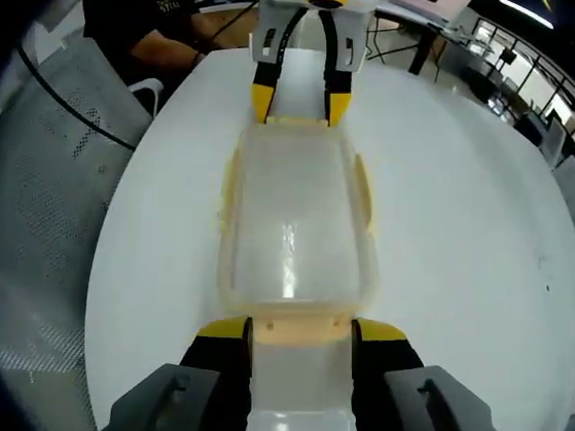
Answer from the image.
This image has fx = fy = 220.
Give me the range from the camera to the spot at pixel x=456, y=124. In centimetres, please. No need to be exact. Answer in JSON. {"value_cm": 28}
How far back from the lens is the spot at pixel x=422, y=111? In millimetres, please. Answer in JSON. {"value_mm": 274}
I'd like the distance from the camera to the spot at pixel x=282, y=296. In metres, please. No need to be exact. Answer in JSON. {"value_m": 0.14}
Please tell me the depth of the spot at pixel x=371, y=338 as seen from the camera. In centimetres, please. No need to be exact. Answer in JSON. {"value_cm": 8}
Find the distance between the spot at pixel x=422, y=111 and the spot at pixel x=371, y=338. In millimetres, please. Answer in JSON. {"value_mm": 347}
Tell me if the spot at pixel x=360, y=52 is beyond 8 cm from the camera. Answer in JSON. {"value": true}
